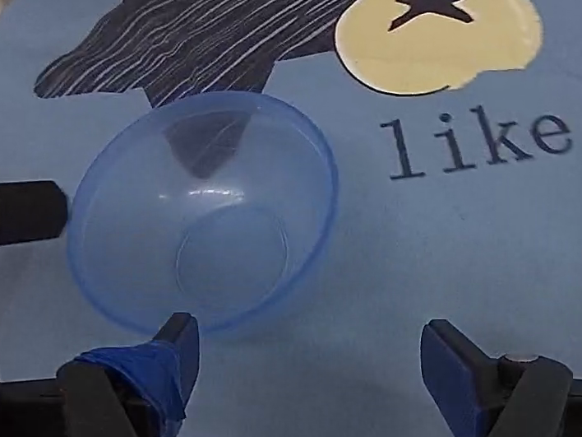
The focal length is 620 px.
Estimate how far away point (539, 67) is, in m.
0.276
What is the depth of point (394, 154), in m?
0.261
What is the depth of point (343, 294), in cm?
22.8
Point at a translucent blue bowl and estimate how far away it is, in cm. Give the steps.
Location: (204, 211)
Edge pixels: (198, 95), (206, 330)
Span in pixels = √((206 - 198)² + (330 - 95)²) = 235 px
Real span ≈ 9.2 cm
Distance = focal length · real span / span in pixels = 620 · 9.2 / 235 = 24.3 cm
